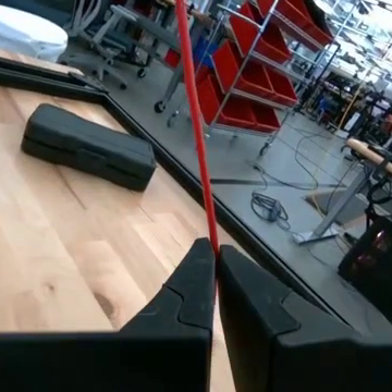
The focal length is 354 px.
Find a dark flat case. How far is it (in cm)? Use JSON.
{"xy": [88, 142], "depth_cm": 41.3}
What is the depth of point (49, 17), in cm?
244.9
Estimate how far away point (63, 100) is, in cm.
59.1
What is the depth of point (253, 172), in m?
3.32
